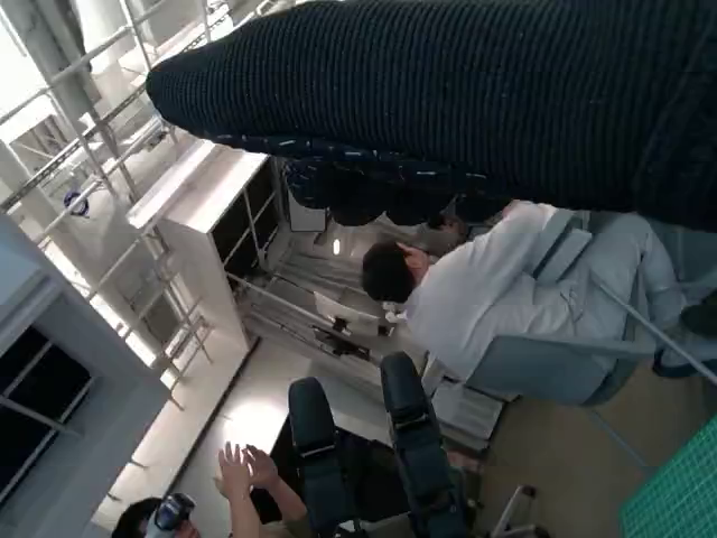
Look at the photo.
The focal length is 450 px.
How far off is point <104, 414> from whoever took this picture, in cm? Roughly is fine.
around 312 centimeters
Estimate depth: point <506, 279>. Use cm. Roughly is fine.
around 134 centimeters
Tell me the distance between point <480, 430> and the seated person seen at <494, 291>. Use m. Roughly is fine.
around 3.07 meters
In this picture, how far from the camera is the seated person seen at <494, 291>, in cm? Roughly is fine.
around 132 centimeters
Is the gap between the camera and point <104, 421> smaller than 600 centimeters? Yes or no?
yes
